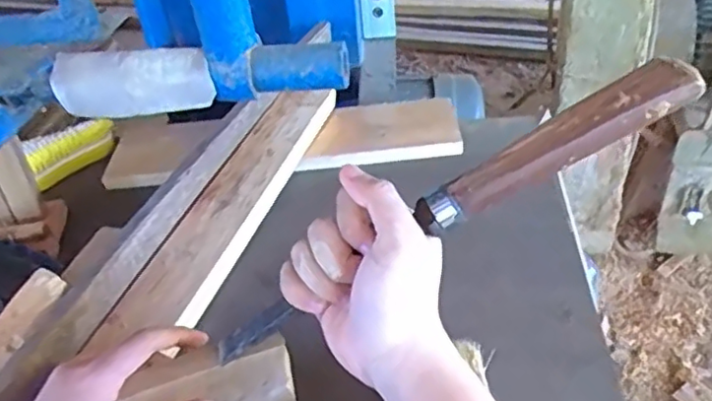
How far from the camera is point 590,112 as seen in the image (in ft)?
1.125

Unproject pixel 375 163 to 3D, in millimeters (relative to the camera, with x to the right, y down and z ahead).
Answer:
(21, -40, 661)

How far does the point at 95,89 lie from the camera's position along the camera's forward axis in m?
0.374

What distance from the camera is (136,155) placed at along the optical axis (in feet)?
2.382

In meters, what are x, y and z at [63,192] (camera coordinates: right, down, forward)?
(-0.333, -0.009, 0.708)

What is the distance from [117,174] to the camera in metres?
0.694

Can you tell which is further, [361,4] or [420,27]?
[420,27]

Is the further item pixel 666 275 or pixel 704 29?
pixel 666 275

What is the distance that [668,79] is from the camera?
0.330m

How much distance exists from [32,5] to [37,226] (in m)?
0.284

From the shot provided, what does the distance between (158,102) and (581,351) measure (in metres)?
0.344

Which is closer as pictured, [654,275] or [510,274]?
[510,274]

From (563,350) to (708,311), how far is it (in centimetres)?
108.8

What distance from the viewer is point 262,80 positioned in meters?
0.361

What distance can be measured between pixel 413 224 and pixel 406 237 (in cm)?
1.3

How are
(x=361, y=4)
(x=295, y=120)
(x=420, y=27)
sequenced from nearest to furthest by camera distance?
(x=295, y=120) < (x=361, y=4) < (x=420, y=27)

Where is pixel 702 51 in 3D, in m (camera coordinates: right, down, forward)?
(0.659, -0.283, 1.180)

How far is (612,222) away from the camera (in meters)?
1.274

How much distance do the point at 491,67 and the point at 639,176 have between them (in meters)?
0.767

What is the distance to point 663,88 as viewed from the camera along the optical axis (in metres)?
0.330

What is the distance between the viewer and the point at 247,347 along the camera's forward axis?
0.400 metres

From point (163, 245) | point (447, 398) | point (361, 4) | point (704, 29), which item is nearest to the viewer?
point (447, 398)
